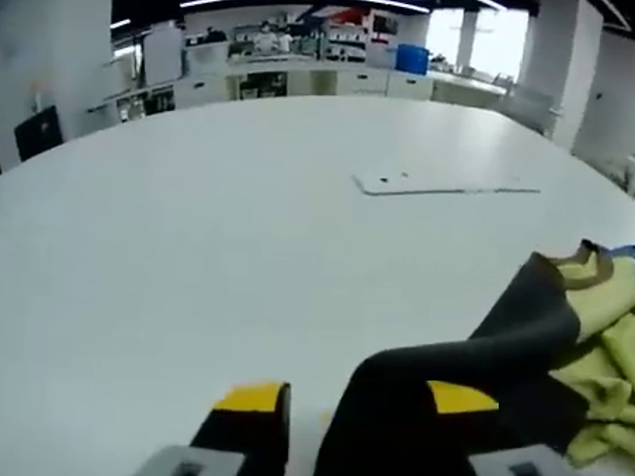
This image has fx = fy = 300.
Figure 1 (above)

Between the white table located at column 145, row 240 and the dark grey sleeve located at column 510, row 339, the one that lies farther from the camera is the white table.
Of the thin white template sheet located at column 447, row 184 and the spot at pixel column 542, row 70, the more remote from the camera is the spot at pixel column 542, row 70.
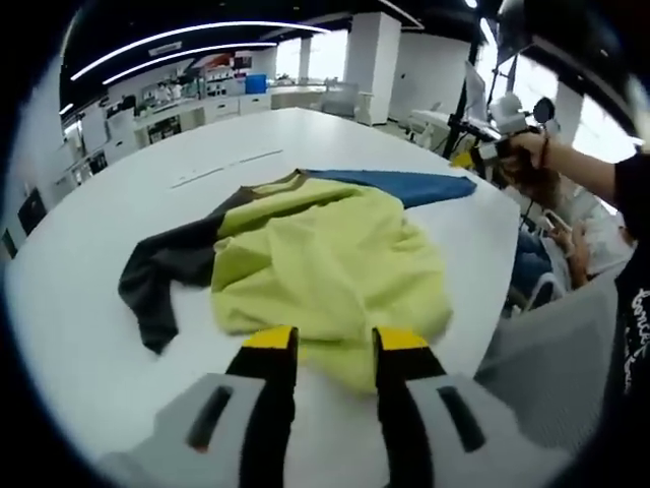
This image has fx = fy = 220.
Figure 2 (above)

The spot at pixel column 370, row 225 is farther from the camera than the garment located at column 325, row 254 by 92 mm.
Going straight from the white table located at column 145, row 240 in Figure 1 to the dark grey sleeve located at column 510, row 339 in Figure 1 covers 301 mm.
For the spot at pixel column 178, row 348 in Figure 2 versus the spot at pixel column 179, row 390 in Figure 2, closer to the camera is the spot at pixel column 179, row 390 in Figure 2.
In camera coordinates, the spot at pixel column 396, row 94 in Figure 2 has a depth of 3900 mm.
